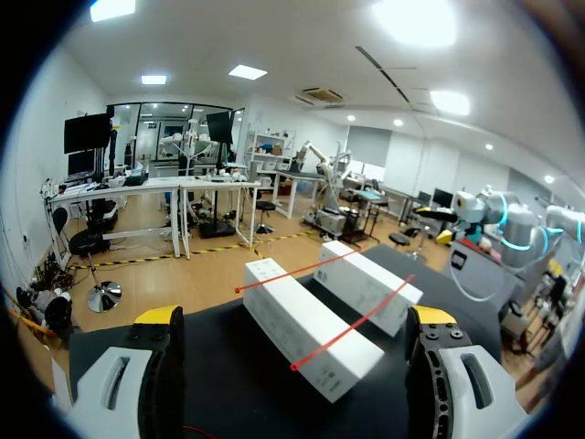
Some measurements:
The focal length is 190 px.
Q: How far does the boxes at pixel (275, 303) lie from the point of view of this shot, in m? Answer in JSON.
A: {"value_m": 0.28}
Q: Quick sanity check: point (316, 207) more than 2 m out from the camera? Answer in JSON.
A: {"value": true}
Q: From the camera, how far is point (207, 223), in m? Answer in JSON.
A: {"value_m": 2.41}
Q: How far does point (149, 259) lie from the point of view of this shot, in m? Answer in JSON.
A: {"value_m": 1.51}
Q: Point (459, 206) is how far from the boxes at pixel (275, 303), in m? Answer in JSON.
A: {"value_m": 0.45}
